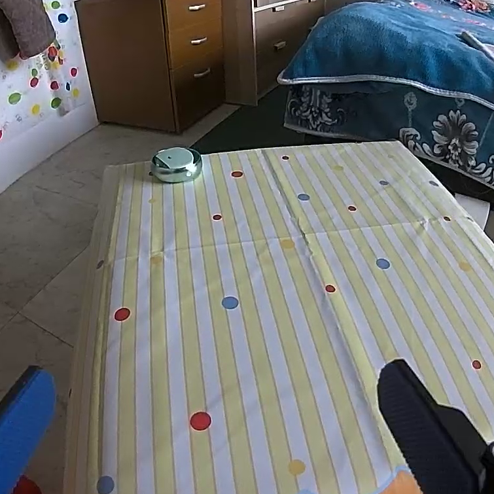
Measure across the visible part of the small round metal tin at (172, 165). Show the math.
Actual size ≈ 6.7 cm
Edges: (150, 165), (201, 165)
Apparent size = 201 - 150 = 51 px
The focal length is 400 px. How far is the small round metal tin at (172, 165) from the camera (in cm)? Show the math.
Depth = focal length · actual size / apparent size = 400 · 6.7 / 51 = 52.5 cm
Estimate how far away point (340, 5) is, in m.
2.149
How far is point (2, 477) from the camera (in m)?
0.075
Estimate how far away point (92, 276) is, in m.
0.416
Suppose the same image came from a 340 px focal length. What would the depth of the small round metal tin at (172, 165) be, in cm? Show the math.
Depth = focal length · actual size / apparent size = 340 · 6.7 / 51 = 44.7 cm
